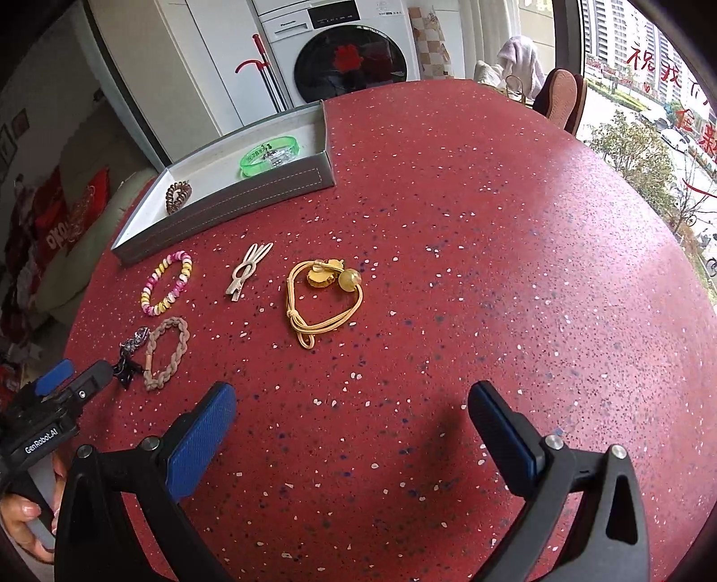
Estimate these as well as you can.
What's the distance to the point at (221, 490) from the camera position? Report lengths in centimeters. 11.8
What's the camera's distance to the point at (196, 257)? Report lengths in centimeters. 23.2
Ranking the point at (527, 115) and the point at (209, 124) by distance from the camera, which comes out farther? point at (209, 124)
